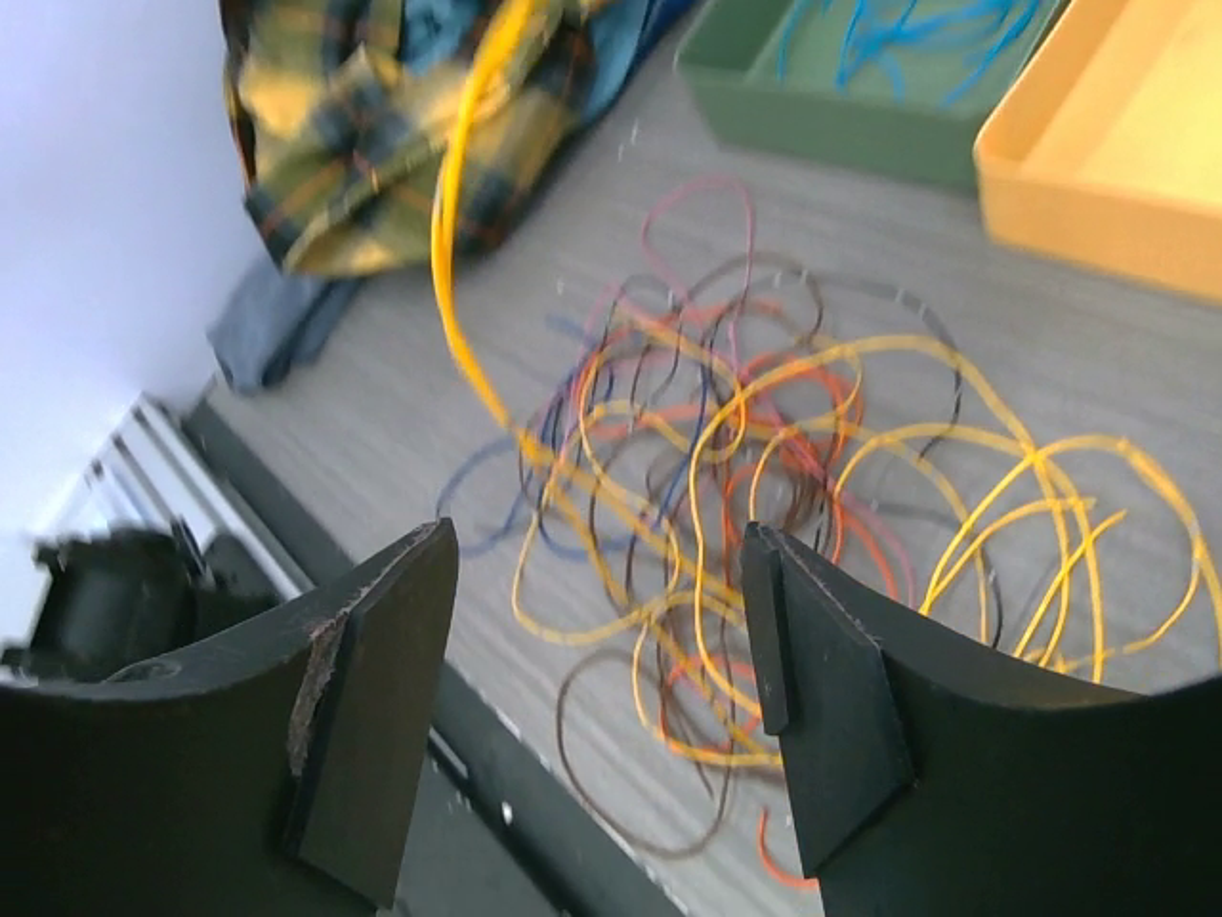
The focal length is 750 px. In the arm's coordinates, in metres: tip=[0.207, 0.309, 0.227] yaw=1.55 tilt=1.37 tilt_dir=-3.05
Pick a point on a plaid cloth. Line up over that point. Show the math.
Plaid cloth: at (340, 132)
Where the gripper would land: (838, 696)
Error right in the picture ≈ -0.239 m
Error up in the picture ≈ 0.341 m
Picture right, in the arm's axes = (cos(yaw), sin(yaw)) = (cos(1.55), sin(1.55)) = (0.021, 1.000)
Picture up, in the arm's axes = (-sin(yaw), cos(yaw)) = (-1.000, 0.021)
Move = error right × picture right + error up × picture up = -0.239 × (0.021, 1.000) + 0.341 × (-1.000, 0.021) = (-0.346, -0.232) m
Goal = tip + move = (0.207, 0.309) + (-0.346, -0.232) = (-0.139, 0.077) m
Length of the move = √((-0.346)² + (-0.232)²) = 0.417 m
Lined up before the move (within 0.02 m)? 0.417 ≥ 0.02, so no
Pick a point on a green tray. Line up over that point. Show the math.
Green tray: at (913, 138)
Where the gripper would land: (838, 696)
Error right in the picture ≈ 0.077 m
Error up in the picture ≈ 0.240 m
Picture right, in the arm's axes = (cos(yaw), sin(yaw)) = (cos(1.55), sin(1.55)) = (0.021, 1.000)
Picture up, in the arm's axes = (-sin(yaw), cos(yaw)) = (-1.000, 0.021)
Move = error right × picture right + error up × picture up = 0.077 × (0.021, 1.000) + 0.240 × (-1.000, 0.021) = (-0.238, 0.082) m
Goal = tip + move = (0.207, 0.309) + (-0.238, 0.082) = (-0.031, 0.391) m
Length of the move = √((-0.238)² + 0.082²) = 0.252 m
Lined up before the move (within 0.02 m)? 0.252 ≥ 0.02, so no
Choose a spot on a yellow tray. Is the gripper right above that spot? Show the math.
Yellow tray: at (1100, 148)
Where the gripper would land: (838, 696)
Error right in the picture ≈ 0.153 m
Error up in the picture ≈ 0.231 m
Picture right, in the arm's axes = (cos(yaw), sin(yaw)) = (cos(1.55), sin(1.55)) = (0.021, 1.000)
Picture up, in the arm's axes = (-sin(yaw), cos(yaw)) = (-1.000, 0.021)
Move = error right × picture right + error up × picture up = 0.153 × (0.021, 1.000) + 0.231 × (-1.000, 0.021) = (-0.228, 0.158) m
Goal = tip + move = (0.207, 0.309) + (-0.228, 0.158) = (-0.021, 0.467) m
Length of the move = √((-0.228)² + 0.158²) = 0.277 m
Lined up (within 0.02 m)? 0.277 ≥ 0.02, so no
